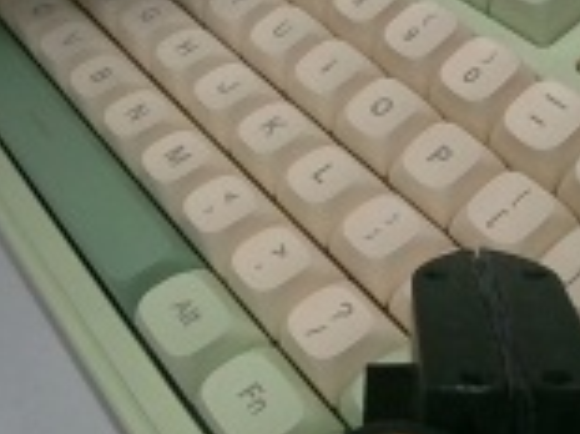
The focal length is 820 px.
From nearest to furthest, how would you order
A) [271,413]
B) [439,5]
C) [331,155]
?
[271,413] < [331,155] < [439,5]

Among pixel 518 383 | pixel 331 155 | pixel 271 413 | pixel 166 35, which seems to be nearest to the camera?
pixel 518 383

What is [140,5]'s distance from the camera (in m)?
0.214

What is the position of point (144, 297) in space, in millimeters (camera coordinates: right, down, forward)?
(-27, 15, 158)

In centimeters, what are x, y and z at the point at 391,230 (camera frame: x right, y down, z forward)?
(1.9, 0.2, 14.8)

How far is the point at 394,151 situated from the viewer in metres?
0.161

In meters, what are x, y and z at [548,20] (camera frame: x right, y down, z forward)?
(0.054, -0.041, 0.168)

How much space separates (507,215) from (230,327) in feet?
0.174

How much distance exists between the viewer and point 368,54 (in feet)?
0.602

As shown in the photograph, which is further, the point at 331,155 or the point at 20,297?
the point at 20,297

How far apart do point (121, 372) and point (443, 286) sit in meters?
0.078

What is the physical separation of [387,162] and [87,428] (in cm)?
8.3

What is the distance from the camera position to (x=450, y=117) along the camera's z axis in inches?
6.46

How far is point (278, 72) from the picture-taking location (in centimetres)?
18.8

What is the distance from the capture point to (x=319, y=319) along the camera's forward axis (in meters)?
0.140

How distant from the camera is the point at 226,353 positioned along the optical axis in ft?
0.471

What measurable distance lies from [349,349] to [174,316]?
35mm

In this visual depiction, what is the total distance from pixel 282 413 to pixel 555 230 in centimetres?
5.6

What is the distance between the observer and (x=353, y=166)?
0.529 ft

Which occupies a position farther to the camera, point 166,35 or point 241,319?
point 166,35

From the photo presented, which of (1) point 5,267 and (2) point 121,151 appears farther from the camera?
(1) point 5,267

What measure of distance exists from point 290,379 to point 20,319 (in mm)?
88

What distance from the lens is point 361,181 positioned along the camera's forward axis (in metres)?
0.158
